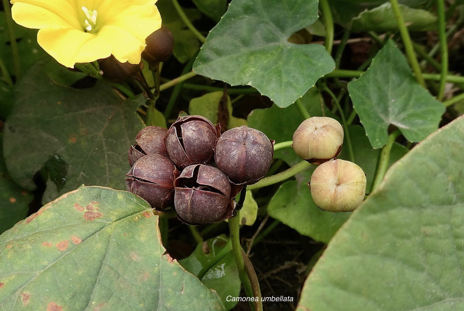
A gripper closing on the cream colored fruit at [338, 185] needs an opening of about 1.1 cm.
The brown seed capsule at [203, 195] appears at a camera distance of 9.3 cm.
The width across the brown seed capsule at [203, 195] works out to 1.2 cm.
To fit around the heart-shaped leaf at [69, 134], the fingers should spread 3.3 cm.
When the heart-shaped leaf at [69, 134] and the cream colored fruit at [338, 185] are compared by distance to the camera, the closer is the cream colored fruit.
